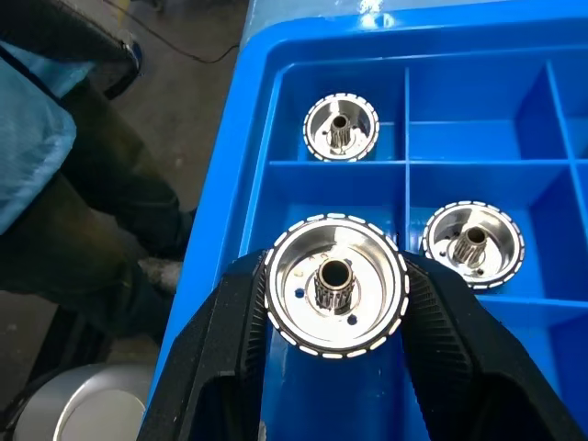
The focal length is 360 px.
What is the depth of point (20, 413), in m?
0.297
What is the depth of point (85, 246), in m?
0.511
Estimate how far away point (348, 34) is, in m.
0.149
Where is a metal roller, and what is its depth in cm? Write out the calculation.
Position in the image: (335, 286)
Opposite edges: (337, 214), (337, 358)
Apparent size = 358 - 214 = 144 px
Physical size ≈ 3.7 cm
Depth = focal length × physical size / apparent size = 360 × 3.7 / 144 = 9.2 cm
